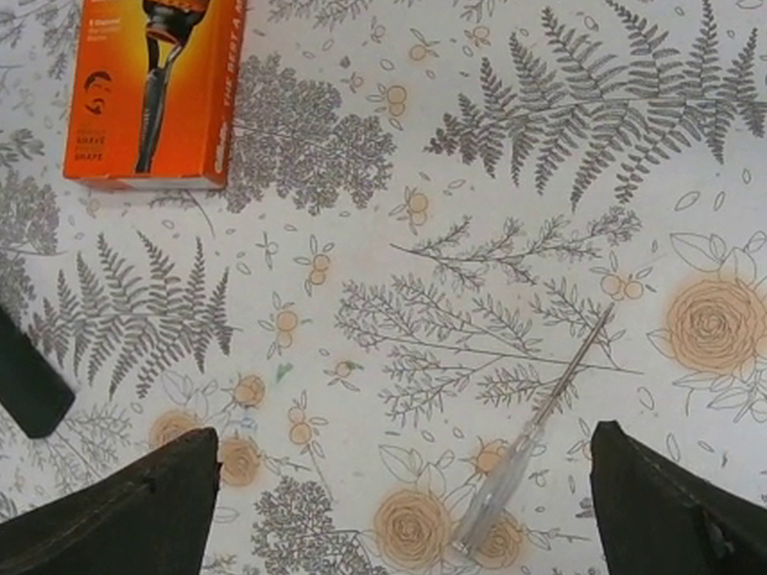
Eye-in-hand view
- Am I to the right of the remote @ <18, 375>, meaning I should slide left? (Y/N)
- Y
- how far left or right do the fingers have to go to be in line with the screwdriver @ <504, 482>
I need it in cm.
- right 4.5 centimetres
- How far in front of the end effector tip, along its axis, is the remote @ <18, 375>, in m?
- 0.184 metres
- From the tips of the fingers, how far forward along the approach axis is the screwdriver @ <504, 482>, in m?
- 0.089 metres
